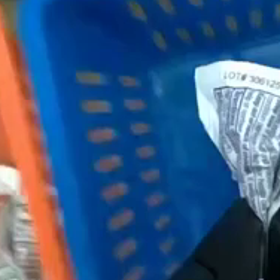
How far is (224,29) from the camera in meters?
0.13

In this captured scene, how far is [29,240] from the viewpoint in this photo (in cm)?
15.5

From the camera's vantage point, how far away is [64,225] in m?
0.10

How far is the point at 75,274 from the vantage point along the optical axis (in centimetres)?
10.4

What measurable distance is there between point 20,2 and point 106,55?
27 millimetres

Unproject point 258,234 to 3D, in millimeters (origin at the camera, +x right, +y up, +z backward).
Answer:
(21, -16, -82)

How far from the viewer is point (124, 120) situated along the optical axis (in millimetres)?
130

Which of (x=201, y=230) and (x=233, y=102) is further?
(x=201, y=230)

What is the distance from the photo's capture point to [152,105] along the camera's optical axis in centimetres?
14.9

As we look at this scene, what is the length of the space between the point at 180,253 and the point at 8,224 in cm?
5.4

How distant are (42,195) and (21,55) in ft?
0.10

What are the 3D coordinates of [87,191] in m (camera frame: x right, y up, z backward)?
(-0.011, -0.011, -0.107)

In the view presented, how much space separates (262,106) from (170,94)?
0.164 feet

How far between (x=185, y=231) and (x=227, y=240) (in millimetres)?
72

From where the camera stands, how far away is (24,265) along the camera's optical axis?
155 millimetres

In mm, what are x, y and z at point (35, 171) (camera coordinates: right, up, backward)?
(-21, -7, -104)

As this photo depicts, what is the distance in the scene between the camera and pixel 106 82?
0.405ft

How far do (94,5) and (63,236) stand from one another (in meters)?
0.05

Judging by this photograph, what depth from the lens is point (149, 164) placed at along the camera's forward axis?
140mm

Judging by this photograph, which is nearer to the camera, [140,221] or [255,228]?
[255,228]

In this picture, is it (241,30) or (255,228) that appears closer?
(255,228)
